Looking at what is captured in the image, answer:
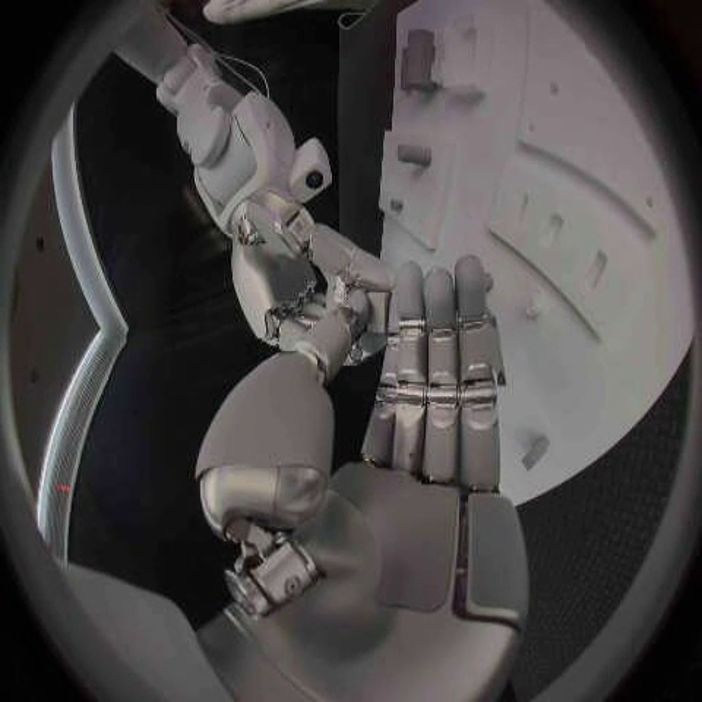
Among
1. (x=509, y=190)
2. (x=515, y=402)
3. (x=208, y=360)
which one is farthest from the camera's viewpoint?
(x=208, y=360)

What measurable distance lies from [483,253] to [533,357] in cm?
8.6

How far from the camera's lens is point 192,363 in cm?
89.6

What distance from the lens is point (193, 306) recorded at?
1.218 metres

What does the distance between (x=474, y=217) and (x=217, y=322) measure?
1.370 m

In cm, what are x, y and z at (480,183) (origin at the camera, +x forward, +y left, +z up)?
(13.2, -11.2, 11.9)

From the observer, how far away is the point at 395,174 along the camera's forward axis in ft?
0.770

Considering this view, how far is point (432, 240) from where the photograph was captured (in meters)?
0.209

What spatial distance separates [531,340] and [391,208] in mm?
219

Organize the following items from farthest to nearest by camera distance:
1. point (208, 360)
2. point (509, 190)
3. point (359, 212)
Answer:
point (208, 360), point (359, 212), point (509, 190)

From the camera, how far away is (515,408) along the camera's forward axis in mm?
146

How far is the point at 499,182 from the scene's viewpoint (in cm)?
11.2

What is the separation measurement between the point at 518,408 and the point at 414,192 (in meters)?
0.224

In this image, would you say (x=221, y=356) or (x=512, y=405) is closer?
(x=512, y=405)

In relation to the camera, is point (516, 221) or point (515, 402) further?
point (515, 402)

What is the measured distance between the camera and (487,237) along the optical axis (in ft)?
0.470

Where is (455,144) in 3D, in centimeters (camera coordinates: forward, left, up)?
(14.0, -10.0, 16.4)

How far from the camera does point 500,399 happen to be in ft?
0.536

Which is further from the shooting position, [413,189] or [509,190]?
[413,189]

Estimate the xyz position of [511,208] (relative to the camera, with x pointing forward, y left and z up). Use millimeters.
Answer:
(109, -120, 87)

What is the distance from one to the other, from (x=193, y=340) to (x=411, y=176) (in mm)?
1345

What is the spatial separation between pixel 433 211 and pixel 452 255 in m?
0.045

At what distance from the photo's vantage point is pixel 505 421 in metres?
0.159
